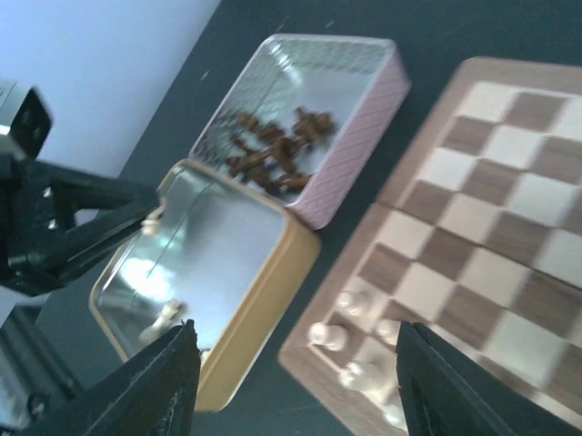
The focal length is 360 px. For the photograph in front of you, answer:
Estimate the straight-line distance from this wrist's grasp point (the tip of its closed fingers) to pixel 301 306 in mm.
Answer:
212

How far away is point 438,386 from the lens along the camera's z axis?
0.069 meters

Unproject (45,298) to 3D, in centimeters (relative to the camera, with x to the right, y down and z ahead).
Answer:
(-39.3, 12.9, 57.1)

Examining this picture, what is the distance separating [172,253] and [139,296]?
6.1 centimetres

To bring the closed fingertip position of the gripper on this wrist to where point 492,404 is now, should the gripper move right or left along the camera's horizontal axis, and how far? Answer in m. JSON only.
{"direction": "right", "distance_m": 0.029}

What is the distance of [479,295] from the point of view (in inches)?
8.48

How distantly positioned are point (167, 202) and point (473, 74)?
1.039 feet

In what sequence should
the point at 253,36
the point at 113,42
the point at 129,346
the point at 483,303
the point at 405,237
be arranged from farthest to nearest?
the point at 113,42 > the point at 253,36 > the point at 129,346 > the point at 405,237 > the point at 483,303

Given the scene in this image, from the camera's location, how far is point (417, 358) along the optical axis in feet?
0.259

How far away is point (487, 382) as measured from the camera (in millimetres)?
60

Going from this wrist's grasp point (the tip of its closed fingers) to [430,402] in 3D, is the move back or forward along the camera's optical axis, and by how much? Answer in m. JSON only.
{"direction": "back", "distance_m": 0.021}

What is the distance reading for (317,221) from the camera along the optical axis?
0.311 m

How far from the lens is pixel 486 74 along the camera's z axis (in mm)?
273

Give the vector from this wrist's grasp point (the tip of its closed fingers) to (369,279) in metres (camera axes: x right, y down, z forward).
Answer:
(0.056, 0.010, 0.160)

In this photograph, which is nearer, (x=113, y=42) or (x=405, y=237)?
(x=405, y=237)

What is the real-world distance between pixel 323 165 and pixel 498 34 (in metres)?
0.198

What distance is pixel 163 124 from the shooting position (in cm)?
55.3

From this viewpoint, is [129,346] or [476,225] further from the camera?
[129,346]

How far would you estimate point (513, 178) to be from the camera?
9.14 inches

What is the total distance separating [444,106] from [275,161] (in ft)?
0.521

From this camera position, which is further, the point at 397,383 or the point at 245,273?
the point at 245,273

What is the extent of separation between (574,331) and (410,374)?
16.1 cm

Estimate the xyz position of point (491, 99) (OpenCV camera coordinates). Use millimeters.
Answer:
(152, -89, 262)

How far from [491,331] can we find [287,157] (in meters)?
0.232

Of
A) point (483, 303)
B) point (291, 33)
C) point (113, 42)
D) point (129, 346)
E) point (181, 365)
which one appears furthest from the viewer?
point (113, 42)

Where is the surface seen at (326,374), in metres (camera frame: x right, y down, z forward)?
(0.027, 0.107, 0.245)

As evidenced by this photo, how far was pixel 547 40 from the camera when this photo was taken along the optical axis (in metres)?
0.284
